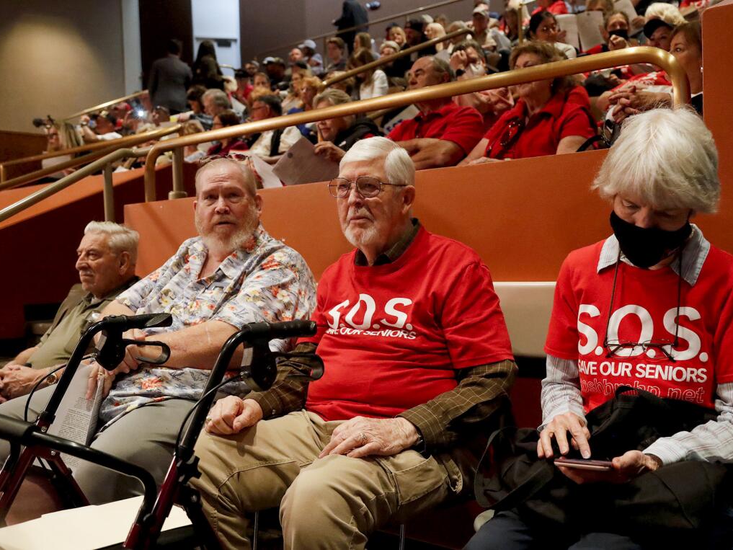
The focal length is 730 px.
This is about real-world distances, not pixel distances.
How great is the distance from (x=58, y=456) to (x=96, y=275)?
5.66 feet

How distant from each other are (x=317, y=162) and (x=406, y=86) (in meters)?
3.63

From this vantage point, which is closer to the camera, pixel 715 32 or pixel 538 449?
pixel 538 449

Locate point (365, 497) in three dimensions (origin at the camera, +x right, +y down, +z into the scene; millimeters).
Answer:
(-1, 503, 1666)

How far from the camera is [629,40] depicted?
5545 mm

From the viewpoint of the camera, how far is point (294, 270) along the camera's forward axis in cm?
247

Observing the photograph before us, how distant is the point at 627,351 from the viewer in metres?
1.57

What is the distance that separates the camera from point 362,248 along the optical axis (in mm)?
2171

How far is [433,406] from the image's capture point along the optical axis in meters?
1.83

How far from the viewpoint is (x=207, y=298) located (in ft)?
8.16

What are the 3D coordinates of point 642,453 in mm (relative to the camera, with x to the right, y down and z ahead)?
(522, 338, 1376)

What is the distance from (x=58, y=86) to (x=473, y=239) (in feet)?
35.0

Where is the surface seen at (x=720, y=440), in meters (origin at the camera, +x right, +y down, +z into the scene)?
(0.69, 0.32, 1.41)

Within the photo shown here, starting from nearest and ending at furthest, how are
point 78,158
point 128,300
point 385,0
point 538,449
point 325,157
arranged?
1. point 538,449
2. point 128,300
3. point 325,157
4. point 78,158
5. point 385,0

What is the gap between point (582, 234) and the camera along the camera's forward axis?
224cm

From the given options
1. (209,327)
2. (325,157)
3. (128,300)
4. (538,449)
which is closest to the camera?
(538,449)

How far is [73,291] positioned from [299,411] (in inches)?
77.3

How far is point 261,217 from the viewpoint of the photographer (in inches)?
130

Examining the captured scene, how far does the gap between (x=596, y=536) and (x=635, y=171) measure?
2.40 ft

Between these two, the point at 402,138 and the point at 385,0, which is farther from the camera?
the point at 385,0

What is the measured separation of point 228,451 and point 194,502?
21.0 inches

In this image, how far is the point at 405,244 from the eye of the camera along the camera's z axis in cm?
213

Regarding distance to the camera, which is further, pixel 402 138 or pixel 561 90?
pixel 402 138
